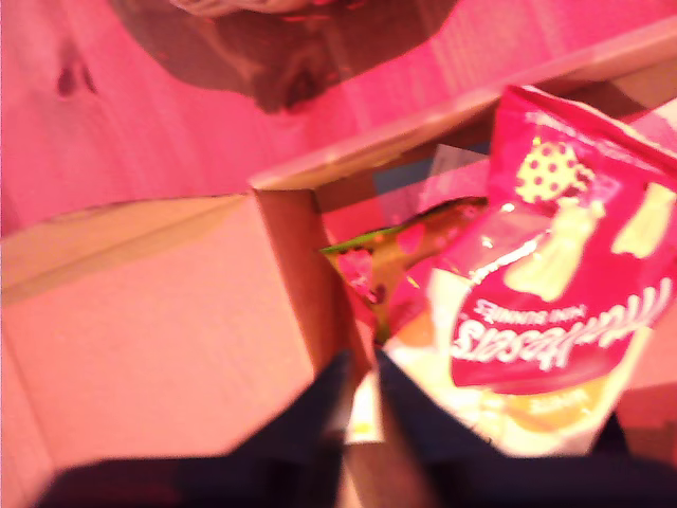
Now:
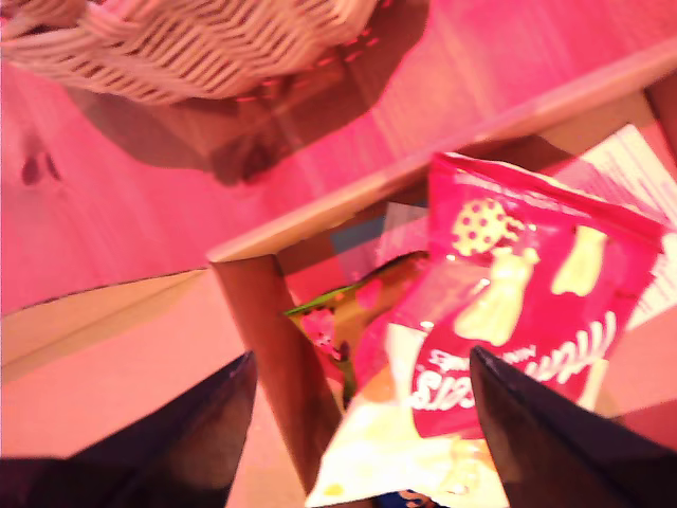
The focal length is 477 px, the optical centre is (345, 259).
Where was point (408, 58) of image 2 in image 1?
out of view
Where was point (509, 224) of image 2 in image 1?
[579, 173]
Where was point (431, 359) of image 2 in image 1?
[476, 308]
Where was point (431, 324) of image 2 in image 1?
[480, 272]
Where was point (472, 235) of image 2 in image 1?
[538, 181]
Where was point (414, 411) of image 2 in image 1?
[452, 359]
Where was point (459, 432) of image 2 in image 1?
[492, 385]
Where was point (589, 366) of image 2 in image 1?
[633, 333]
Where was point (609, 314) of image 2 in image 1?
[665, 281]
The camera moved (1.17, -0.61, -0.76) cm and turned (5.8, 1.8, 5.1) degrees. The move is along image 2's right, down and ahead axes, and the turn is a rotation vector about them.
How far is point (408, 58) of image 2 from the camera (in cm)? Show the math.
Same point in image 1: out of view, so can't triangulate
Depth by eye ≈ 23.7 cm
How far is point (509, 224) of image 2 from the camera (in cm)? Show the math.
Same point in image 1: (579, 173)
Lens distortion: small
Without the rotation = (579, 173) rotated by (-5.8, -1.8, -5.1) degrees = (551, 204)
Shift in x = 551 - 509 = 42 px
Pixels from centre = 551 - 345 = 206 px
Depth = (focal length · move right - pixels from centre · move ahead) / shift = (477 · 1.17 - 206 · (-0.76)) / 42 = (558.09 - (-156.56)) / 42 = 714.65 / 42 = 17.0 cm
